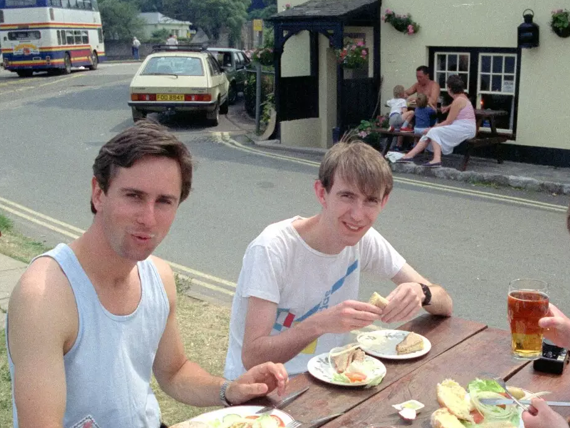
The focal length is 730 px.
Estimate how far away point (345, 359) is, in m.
2.783
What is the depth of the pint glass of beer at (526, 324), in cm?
278.9
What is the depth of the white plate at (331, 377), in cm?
276.6
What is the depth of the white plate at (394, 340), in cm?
305.5
